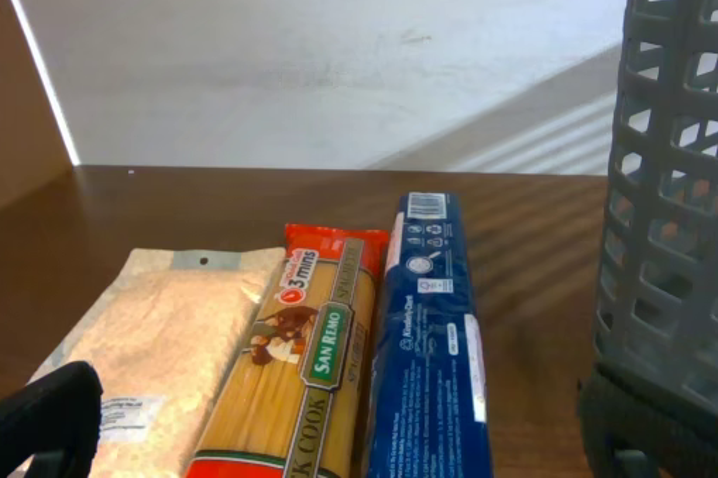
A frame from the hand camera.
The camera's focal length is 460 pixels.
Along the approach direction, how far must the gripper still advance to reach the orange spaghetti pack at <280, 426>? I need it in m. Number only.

0.108

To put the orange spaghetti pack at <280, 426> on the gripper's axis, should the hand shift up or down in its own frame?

down

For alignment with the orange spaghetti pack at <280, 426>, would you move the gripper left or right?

left

